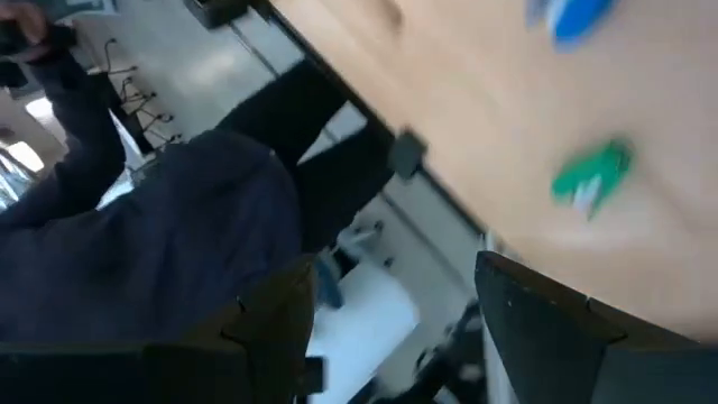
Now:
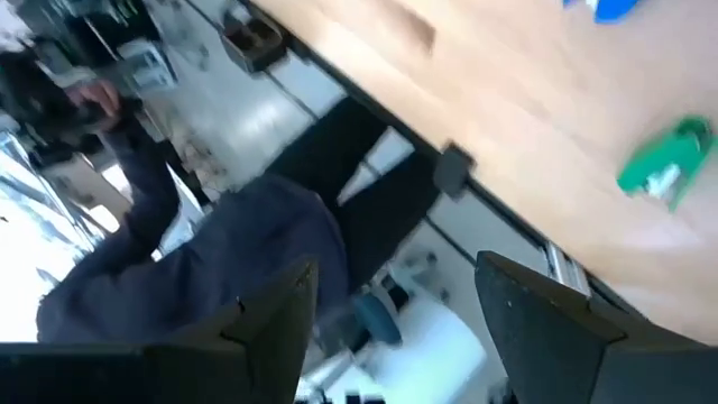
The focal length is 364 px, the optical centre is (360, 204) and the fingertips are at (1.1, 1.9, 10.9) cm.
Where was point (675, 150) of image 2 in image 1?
[600, 168]
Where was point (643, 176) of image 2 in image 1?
[572, 184]
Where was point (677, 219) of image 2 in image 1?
[594, 223]
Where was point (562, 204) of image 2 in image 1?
[503, 199]
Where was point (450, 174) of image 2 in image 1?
[404, 157]
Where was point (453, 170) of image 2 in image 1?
[407, 154]
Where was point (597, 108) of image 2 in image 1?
[543, 117]
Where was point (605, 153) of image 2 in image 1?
[544, 158]
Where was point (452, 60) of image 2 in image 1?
[419, 49]
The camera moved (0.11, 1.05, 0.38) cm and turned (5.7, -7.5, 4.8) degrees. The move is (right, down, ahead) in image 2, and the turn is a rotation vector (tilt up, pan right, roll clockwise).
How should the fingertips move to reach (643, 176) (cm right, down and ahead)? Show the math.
Match in image 1: (572, 184)
Lens distortion: small
With the camera's turn undone = (572, 184) rotated by (-5.7, 7.5, -4.8) degrees = (639, 199)
Parallax in y = 199 − 176 = 23 px
Pixels from centre = 199 − 204 = -5 px
Depth = (focal length × move down − pixels from centre × move ahead) ÷ parallax = (364 × 1.05 − (-5) × 0.38) ÷ 23 = (382.2 − (-1.9)) ÷ 23 = 384.1 ÷ 23 = 16.7 cm
Right of the camera ≈ 13.2 cm
Down from the camera ≈ -1.3 cm
Offset = (right, down, depth) − fingertips = (13.2, -1.3, 16.7) − (1.1, 1.9, 10.9) = (12.1, -3.2, 5.8) cm
Is that point where the fingertips would close? no
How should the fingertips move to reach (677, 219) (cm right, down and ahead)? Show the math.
Match in image 1: (594, 223)
Lens distortion: small
With the camera's turn undone = (594, 223) rotated by (-5.7, 7.5, -4.8) degrees = (673, 239)
Parallax in y = 239 − 219 = 20 px
Pixels from centre = 239 − 204 = 35 px
Depth = (focal length × move down − pixels from centre × move ahead) ÷ parallax = (364 × 1.05 − 35 × 0.38) ÷ 20 = (382.2 − 13.3) ÷ 20 = 368.9 ÷ 20 = 18.4 cm
Right of the camera ≈ 16.2 cm
Down from the camera ≈ 0.8 cm
Offset = (right, down, depth) − fingertips = (16.2, 0.8, 18.4) − (1.1, 1.9, 10.9) = (15.1, -1.1, 7.5) cm
Is that point where the fingertips would close? no
